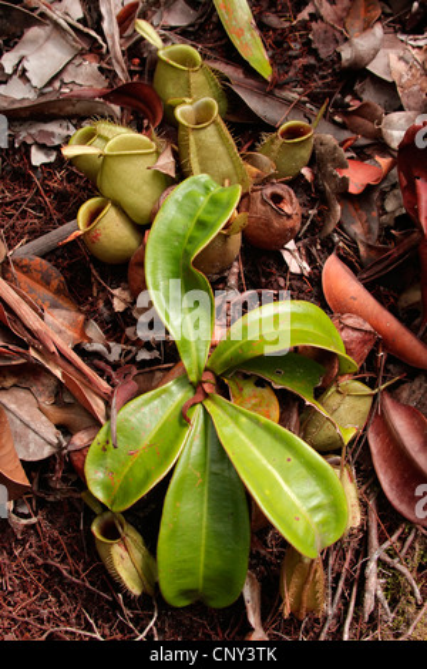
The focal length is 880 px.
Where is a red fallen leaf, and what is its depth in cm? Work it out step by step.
Position in the image: (128, 98)
Edge pixels: (63, 96), (162, 106)
Size in pixels = sqrt((162 - 63)**2 + (106 - 96)**2) = 100 px
Actual size ~ 5.3 cm
Distance = focal length * actual size / size in pixels = 880 * 5.3 / 100 = 46.6 cm
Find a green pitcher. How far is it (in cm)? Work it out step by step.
Position in the image: (181, 74)
Edge pixels: (135, 22), (221, 114)
Size in pixels = sqrt((221 - 135)**2 + (114 - 22)**2) = 126 px
Actual size ~ 6.6 cm
Distance = focal length * actual size / size in pixels = 880 * 6.6 / 126 = 46.1 cm
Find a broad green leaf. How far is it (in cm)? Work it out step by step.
Position in the image: (178, 269)
Edge pixels: (190, 379), (192, 177)
Size in pixels = sqrt((192 - 190)**2 + (379 - 177)**2) = 202 px
Actual size ~ 9.7 cm
Distance = focal length * actual size / size in pixels = 880 * 9.7 / 202 = 42.3 cm
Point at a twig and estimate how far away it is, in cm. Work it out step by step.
Position in the image: (372, 561)
Edge pixels: (366, 621), (373, 498)
Size in pixels = sqrt((373 - 366)**2 + (621 - 498)**2) = 123 px
Actual size ~ 6.1 cm
Distance = focal length * actual size / size in pixels = 880 * 6.1 / 123 = 43.6 cm
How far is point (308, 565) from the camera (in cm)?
40.7
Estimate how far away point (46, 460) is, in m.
0.44
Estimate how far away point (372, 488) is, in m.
0.46
